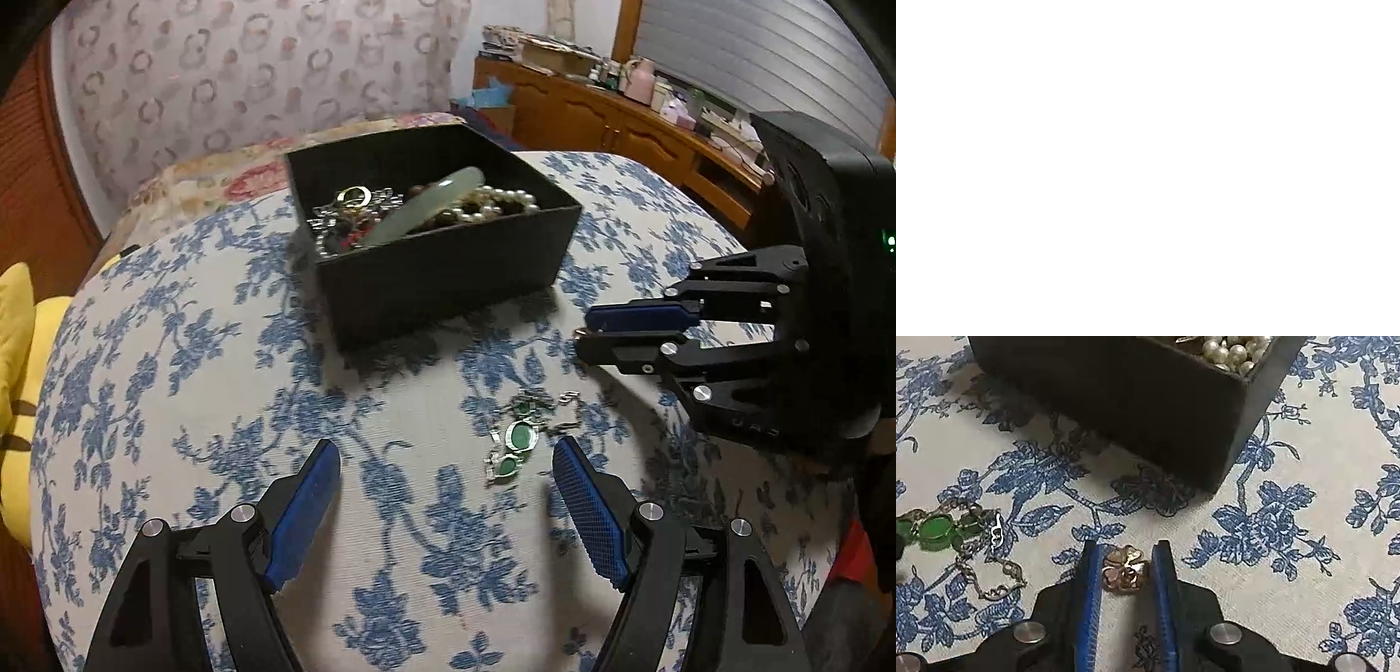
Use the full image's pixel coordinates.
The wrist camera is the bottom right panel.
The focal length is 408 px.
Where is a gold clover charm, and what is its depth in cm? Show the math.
Pixel: (1126, 571)
Endpoints: (1125, 546), (1125, 593)
Span in pixels = 593 − 546 = 47 px
Physical span ≈ 1.5 cm
Distance = focal length × physical span / span in pixels = 408 × 1.5 / 47 = 13.0 cm
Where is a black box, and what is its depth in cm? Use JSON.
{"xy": [1129, 379], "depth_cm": 12.7}
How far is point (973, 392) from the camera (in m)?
0.181
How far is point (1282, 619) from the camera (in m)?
0.118
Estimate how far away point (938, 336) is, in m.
0.211
